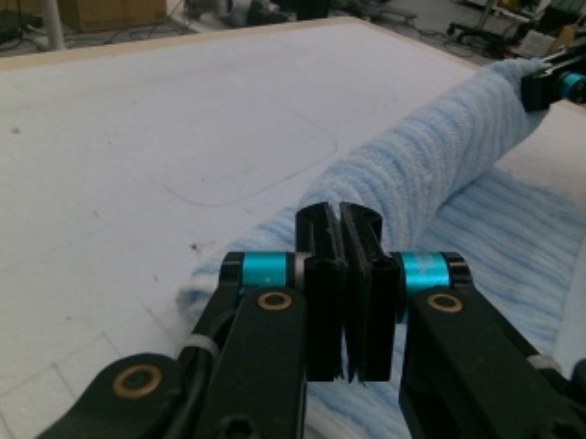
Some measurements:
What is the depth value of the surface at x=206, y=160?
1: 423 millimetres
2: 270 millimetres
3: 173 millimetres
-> 2
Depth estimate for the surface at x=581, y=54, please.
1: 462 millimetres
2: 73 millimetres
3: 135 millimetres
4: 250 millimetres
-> 4
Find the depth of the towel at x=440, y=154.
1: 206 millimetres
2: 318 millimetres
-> 1
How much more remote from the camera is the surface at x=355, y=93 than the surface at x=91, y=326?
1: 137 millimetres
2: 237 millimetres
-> 2
